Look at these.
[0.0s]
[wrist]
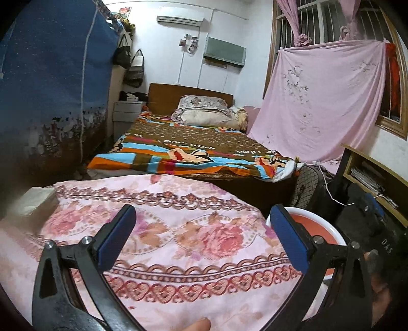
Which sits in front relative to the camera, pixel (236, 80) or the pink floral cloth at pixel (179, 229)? The pink floral cloth at pixel (179, 229)
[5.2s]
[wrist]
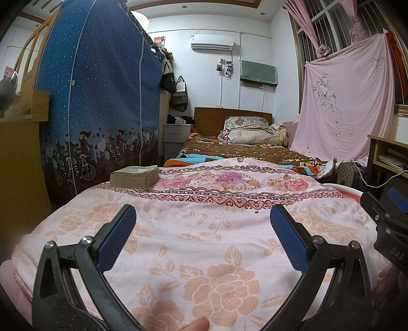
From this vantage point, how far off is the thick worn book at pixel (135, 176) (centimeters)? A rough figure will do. 31 centimeters
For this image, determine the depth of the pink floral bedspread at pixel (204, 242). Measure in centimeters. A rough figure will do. 17 centimeters
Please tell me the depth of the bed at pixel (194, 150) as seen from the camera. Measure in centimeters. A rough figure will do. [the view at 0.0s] 104 centimeters
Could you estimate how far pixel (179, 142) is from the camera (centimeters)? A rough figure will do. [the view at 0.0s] 117 centimeters
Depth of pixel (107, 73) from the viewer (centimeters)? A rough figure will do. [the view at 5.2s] 73 centimeters
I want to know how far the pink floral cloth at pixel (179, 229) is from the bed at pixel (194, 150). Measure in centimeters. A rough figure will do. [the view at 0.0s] 82 centimeters
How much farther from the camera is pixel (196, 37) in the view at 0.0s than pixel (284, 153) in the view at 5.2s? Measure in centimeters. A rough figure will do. 55 centimeters
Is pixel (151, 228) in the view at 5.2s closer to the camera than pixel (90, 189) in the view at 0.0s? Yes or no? Yes
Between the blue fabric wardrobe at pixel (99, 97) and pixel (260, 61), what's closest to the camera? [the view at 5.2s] The blue fabric wardrobe at pixel (99, 97)
